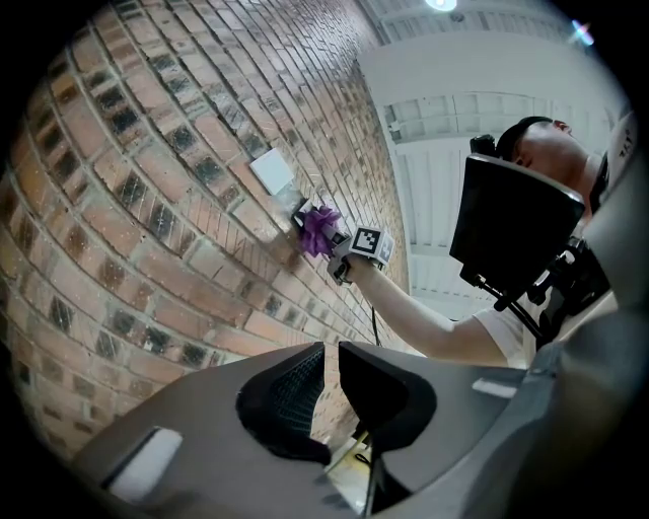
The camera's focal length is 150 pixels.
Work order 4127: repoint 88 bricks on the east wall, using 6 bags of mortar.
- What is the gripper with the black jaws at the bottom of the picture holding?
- Nothing clearly visible
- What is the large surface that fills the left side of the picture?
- It is a brick wall.
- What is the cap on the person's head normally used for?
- It is normally worn to cover the head and help keep off the sun.
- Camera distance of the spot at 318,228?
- about 17.0 inches
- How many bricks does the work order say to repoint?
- The work order says to repoint 88 bricks.
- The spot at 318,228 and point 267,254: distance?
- about 6.5 inches
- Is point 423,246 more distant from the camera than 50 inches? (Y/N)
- Y
